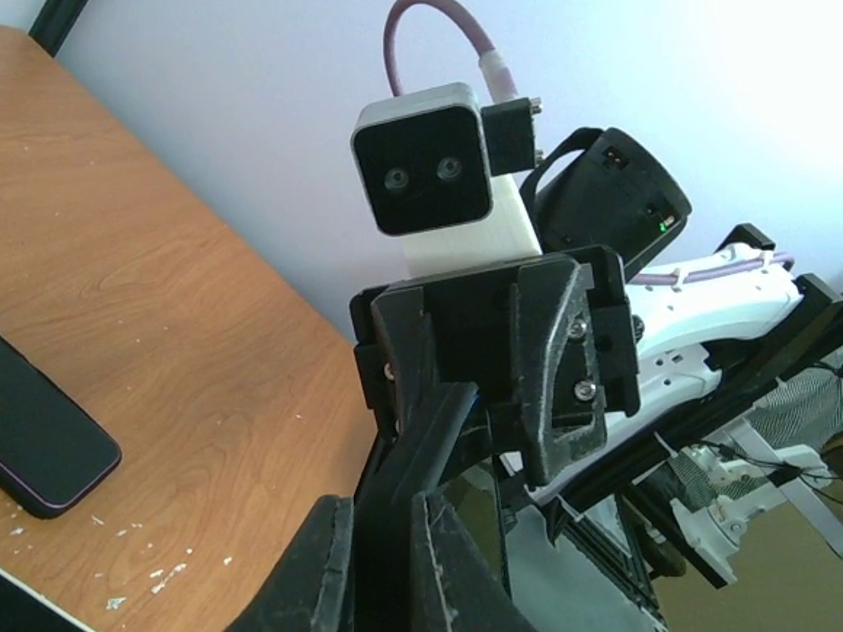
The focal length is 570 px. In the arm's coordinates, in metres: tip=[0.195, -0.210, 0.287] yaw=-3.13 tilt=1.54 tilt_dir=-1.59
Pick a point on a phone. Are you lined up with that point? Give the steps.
Phone: pixel (22, 430)
Going straight down, the gripper lands at: (380, 530)
Error right in the picture: about -0.072 m
Error up in the picture: about 0.219 m
Picture right, in the arm's axes = (cos(yaw), sin(yaw)) = (cos(-3.13), sin(-3.13)) = (-1.000, -0.012)
Picture up, in the arm's axes = (-sin(yaw), cos(yaw)) = (0.012, -1.000)
Move = error right * picture right + error up * picture up = -0.072 * (-1.000, -0.012) + 0.219 * (0.012, -1.000) = (0.075, -0.218) m
Target = tip + move = (0.195, -0.210) + (0.075, -0.218) = (0.270, -0.428) m
Distance to move = sqrt(0.075^2 + (-0.218)^2) = 0.231 m
Lined up (within 0.02 m)? 0.231 >= 0.02, so no
